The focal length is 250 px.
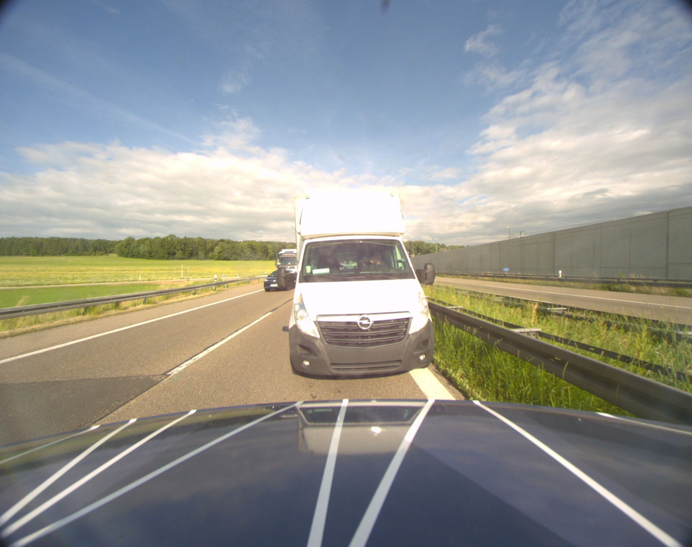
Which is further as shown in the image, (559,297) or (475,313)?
(559,297)

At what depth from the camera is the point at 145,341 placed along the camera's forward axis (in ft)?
21.3

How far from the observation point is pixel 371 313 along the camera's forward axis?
3.07m

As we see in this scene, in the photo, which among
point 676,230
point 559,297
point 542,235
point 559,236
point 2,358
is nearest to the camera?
point 2,358

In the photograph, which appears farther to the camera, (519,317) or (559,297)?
(559,297)

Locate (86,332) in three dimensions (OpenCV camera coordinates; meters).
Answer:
(-8.01, 1.80, 7.83)

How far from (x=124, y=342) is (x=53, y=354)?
1.24m

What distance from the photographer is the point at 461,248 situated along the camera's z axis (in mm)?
51899

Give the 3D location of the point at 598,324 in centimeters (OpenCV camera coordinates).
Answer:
(449, 90, 453)

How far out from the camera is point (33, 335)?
24.6 ft

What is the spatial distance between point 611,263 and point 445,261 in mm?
36947

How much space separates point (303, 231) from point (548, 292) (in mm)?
19321

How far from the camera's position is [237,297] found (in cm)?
1705

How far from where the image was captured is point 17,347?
20.7 ft

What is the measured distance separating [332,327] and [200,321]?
25.7ft

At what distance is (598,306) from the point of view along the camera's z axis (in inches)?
432

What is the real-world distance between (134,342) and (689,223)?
32309 millimetres

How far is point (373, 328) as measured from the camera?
296cm

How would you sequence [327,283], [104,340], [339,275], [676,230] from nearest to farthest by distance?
[327,283] → [339,275] → [104,340] → [676,230]

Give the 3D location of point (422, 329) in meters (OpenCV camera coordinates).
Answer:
(0.98, 0.71, 3.25)

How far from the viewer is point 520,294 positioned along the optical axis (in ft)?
52.5

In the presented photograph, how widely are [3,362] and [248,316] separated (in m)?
5.51

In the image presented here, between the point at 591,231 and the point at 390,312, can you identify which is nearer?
the point at 390,312
